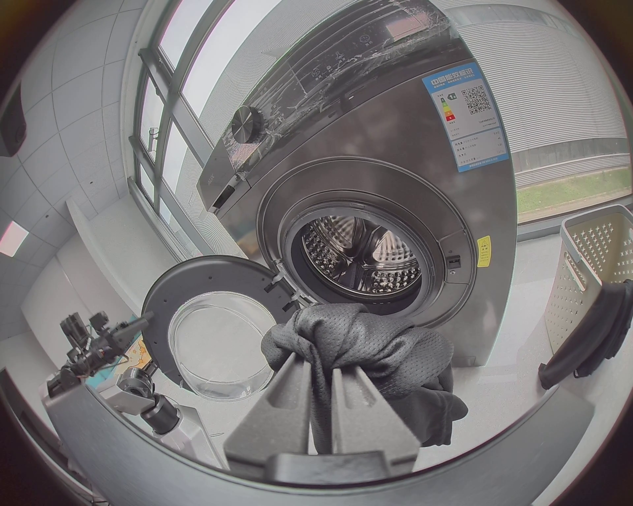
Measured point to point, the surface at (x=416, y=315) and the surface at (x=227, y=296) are 44.3cm apart.
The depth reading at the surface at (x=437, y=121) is 13.0cm.
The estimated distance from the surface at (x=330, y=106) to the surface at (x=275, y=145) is 10.0cm.
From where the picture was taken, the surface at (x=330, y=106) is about 16.5cm away.
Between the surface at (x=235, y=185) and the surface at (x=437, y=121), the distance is 34.9cm.
